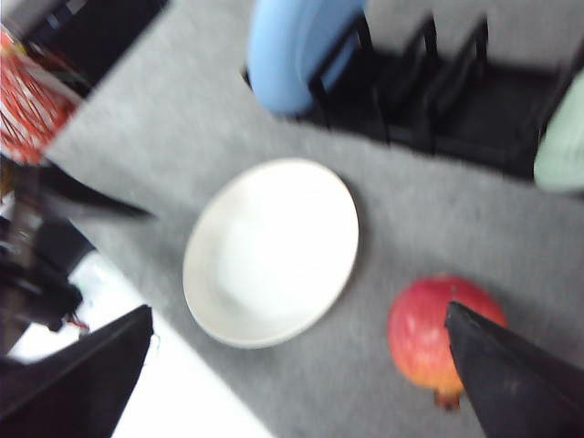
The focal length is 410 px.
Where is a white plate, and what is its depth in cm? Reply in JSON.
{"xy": [270, 255], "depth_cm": 43.3}
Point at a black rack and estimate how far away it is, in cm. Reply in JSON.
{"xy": [467, 107], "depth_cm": 40.7}
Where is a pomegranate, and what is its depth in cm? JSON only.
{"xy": [418, 341], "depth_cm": 27.0}
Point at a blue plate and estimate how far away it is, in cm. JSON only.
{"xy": [293, 36], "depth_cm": 37.0}
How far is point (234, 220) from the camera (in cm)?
47.7
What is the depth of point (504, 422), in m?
0.088
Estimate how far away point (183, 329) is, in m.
0.447
